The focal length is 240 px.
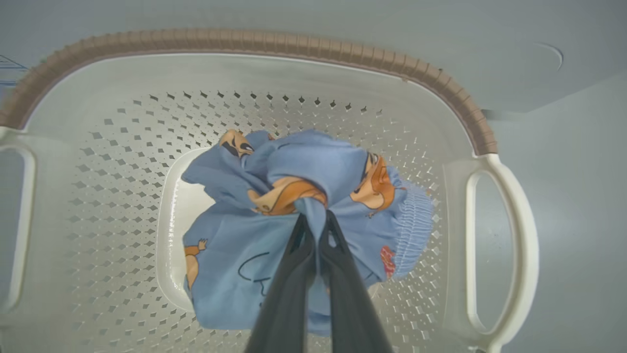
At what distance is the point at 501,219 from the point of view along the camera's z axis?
0.36 meters

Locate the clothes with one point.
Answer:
[294, 167]

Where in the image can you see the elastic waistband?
(414,220)

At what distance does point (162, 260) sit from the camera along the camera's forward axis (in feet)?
0.75

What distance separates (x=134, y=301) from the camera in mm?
193

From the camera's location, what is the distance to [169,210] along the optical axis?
0.769 feet

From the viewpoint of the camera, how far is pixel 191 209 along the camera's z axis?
240 mm

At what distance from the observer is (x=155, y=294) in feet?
0.68

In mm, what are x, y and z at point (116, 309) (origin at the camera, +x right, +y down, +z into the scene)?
(-153, 96, 181)

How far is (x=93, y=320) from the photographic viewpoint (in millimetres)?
165

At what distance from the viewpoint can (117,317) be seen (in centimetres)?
17.3
